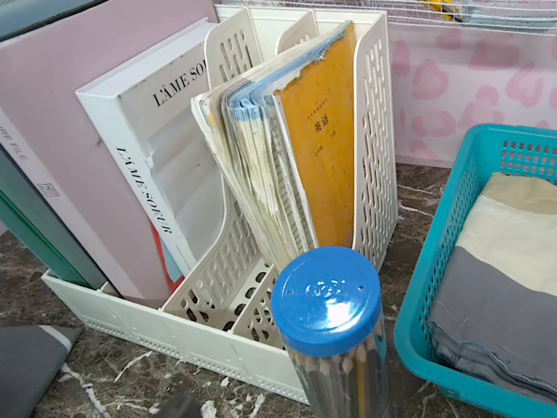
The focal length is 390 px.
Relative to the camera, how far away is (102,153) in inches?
15.38

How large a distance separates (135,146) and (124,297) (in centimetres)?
17.2

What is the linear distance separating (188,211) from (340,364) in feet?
0.79

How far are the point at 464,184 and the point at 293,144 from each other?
0.24 metres

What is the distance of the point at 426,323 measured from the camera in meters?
0.34

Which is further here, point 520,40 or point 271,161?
point 520,40

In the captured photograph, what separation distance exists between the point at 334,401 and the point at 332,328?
0.239ft

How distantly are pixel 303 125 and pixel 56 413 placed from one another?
1.259 feet

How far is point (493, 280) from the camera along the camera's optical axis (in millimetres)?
366

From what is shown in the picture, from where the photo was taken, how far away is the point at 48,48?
0.35m

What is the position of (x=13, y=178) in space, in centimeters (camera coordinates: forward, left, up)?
(41.5, 22.4, 2.7)

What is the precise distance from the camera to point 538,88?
1.605 feet

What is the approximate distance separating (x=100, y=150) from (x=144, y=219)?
0.263 feet

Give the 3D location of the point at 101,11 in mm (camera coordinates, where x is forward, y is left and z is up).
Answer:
(373, 142, 156)

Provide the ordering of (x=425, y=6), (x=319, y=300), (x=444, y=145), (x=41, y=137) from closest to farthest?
(x=319, y=300) < (x=41, y=137) < (x=425, y=6) < (x=444, y=145)

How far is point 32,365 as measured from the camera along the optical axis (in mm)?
530

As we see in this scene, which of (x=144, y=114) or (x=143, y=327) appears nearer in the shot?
(x=144, y=114)

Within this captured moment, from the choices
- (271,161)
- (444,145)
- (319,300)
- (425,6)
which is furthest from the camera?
(444,145)

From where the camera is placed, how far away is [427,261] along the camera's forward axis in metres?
0.35

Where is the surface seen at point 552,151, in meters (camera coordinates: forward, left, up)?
(0.436, -0.356, 0.071)

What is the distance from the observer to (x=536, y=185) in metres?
0.44

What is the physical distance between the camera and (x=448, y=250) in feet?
1.29

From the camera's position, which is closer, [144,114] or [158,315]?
[144,114]
